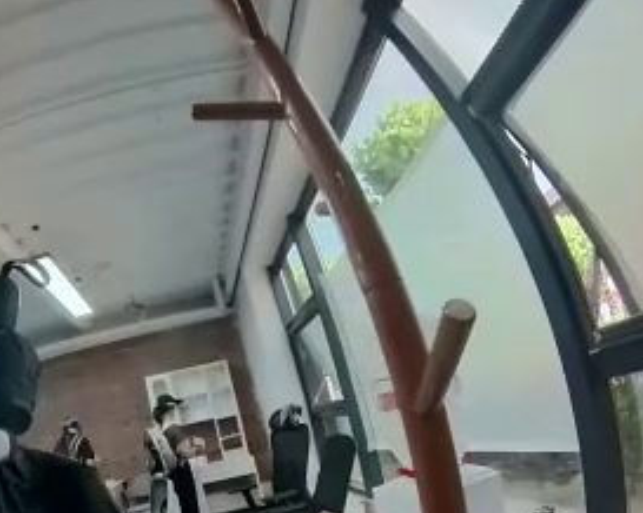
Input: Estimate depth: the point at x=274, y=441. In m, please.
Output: Approximately 2.359 m.
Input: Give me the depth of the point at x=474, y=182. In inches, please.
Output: Approximately 55.0 in.
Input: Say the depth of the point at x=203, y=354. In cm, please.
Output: Approximately 384.0 cm.
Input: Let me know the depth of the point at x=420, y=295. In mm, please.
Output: Approximately 1785 mm.
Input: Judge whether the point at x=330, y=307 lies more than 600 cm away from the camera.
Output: No.
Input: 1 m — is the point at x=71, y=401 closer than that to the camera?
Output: No.
